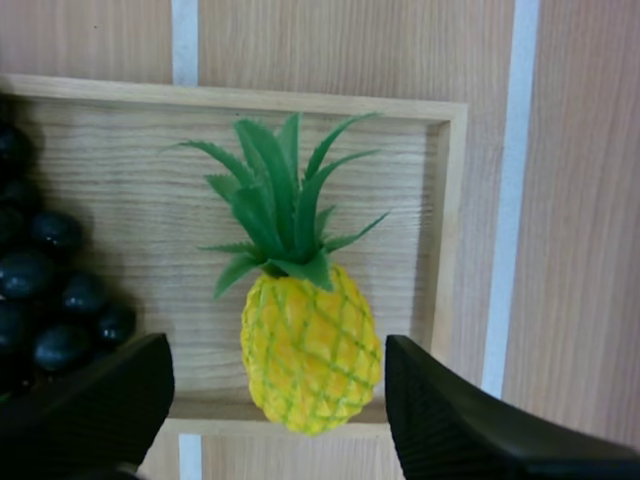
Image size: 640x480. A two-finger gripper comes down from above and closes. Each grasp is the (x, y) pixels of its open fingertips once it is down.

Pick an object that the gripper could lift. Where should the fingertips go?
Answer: [[206, 292], [408, 245]]

